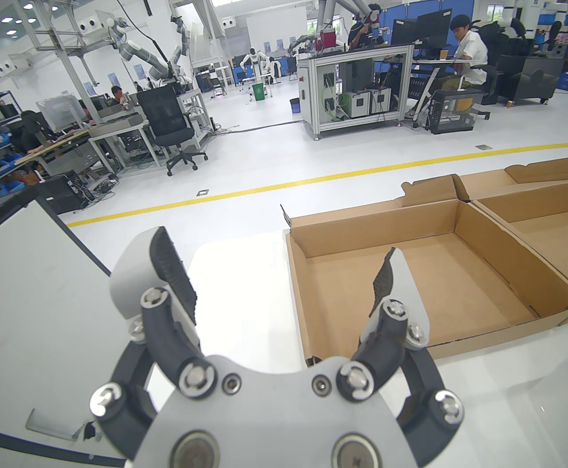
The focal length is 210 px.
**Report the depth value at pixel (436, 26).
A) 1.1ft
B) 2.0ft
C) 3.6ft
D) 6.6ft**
D)

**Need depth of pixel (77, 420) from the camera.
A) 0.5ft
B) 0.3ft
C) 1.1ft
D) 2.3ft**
C)

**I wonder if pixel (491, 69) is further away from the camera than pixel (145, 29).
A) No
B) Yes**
A)

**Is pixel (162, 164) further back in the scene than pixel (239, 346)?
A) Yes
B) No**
A)

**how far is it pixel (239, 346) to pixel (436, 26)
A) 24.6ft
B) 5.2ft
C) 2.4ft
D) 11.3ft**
D)

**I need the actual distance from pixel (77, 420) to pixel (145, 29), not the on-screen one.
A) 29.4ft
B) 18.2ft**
B)

